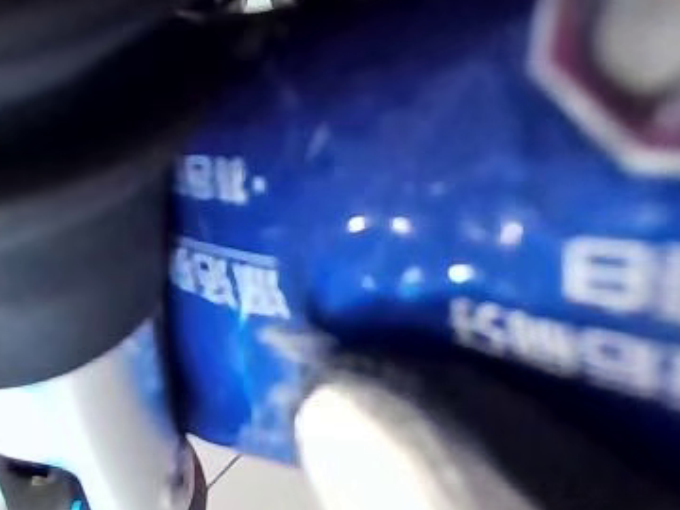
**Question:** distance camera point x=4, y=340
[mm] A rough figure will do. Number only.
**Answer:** 81

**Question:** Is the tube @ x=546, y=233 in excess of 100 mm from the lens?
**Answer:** no

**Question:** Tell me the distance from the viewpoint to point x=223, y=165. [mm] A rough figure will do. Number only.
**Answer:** 83

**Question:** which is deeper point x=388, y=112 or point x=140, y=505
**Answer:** point x=140, y=505

